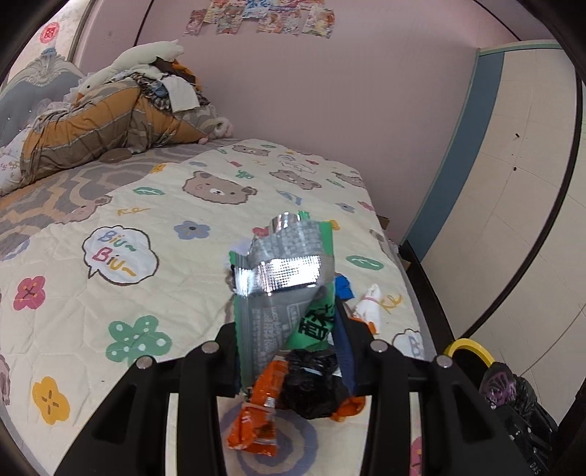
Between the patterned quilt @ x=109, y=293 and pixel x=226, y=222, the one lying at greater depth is pixel x=226, y=222.
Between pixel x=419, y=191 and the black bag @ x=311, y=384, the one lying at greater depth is pixel x=419, y=191.
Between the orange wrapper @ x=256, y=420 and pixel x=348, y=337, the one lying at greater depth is the orange wrapper @ x=256, y=420.
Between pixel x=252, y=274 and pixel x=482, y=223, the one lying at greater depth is pixel x=482, y=223.
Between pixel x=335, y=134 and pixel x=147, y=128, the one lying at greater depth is pixel x=335, y=134.
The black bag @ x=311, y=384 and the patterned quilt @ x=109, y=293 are 30.8 centimeters apart.
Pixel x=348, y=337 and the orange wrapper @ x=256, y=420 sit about 15.3 centimeters from each other.
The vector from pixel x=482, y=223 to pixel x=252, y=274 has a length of 139.2 centimeters.
